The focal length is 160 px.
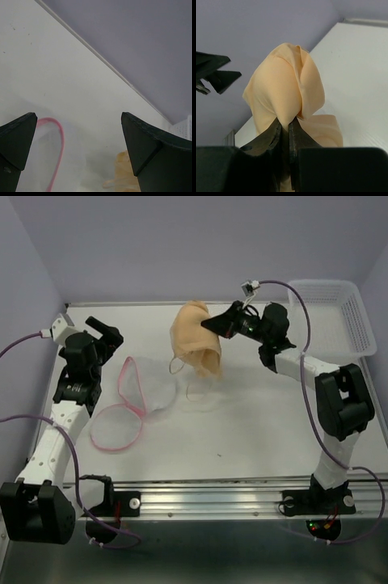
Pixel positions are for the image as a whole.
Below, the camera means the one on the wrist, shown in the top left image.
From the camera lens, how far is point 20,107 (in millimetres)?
345

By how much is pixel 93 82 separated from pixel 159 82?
27.7 cm

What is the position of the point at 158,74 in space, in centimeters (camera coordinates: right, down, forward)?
(23.2, -7.9, 59.5)

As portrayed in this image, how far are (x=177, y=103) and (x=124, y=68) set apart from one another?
0.289m

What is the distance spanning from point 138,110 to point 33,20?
495 millimetres

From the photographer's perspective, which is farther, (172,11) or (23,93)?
(172,11)

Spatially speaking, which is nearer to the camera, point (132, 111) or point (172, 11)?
point (172, 11)

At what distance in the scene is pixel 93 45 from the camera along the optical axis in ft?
1.866

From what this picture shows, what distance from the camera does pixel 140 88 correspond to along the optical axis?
2.254 ft

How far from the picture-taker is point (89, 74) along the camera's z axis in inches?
20.50

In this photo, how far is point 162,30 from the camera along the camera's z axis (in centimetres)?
45.5

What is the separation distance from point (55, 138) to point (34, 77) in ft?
0.534

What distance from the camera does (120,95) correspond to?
0.599 meters

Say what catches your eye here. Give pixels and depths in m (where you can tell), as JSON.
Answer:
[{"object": "basket", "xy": [185, 124], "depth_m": 0.733}, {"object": "bra", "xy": [125, 176]}]

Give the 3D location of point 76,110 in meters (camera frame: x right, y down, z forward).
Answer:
(-0.056, 0.041, 0.448)

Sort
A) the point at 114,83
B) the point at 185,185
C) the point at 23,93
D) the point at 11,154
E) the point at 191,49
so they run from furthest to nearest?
the point at 114,83 → the point at 191,49 → the point at 23,93 → the point at 11,154 → the point at 185,185

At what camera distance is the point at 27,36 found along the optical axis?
405 mm

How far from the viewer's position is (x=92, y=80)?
521 millimetres
